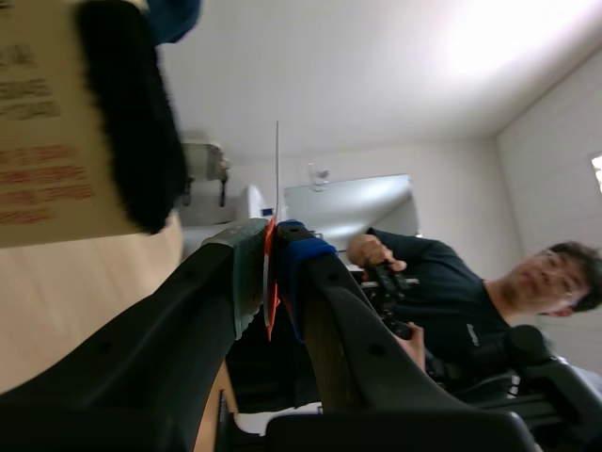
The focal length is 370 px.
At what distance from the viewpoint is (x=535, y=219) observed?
2.196m

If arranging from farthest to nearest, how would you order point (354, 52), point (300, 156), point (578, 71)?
point (300, 156) → point (578, 71) → point (354, 52)

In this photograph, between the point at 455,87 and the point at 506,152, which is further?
the point at 506,152

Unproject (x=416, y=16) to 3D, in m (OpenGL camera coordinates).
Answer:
(0.395, 0.750, -1.317)

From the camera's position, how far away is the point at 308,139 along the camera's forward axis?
88.35 inches

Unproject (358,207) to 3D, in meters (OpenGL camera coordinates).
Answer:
(0.400, 0.126, -2.847)

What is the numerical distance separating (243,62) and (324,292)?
1.574m

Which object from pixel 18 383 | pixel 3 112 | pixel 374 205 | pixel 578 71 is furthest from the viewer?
pixel 374 205

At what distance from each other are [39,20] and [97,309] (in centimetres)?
24.6

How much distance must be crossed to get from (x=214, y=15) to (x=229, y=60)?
240 millimetres

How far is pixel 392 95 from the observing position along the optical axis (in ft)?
6.044

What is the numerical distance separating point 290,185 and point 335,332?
245.0cm

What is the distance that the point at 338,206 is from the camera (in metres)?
2.792

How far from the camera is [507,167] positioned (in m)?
2.392

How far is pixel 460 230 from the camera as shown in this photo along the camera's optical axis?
7.921 ft

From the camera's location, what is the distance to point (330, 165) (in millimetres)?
2501

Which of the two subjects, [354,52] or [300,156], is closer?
[354,52]

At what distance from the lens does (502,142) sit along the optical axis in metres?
2.413

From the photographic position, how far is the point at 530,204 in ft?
7.331

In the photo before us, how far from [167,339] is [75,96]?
0.114m

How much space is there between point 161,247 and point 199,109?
4.758 ft

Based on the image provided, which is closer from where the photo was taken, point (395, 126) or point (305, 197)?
point (395, 126)

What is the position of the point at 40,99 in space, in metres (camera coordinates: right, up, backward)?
(-0.100, 0.047, -0.136)
